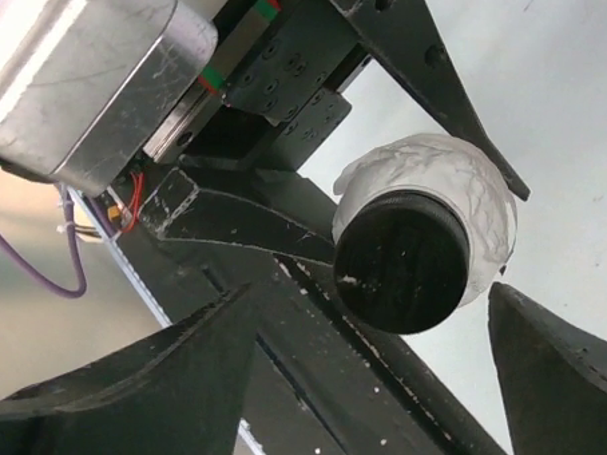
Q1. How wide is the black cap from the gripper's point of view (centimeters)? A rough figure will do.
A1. 3 centimetres

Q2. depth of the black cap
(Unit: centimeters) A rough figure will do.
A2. 11 centimetres

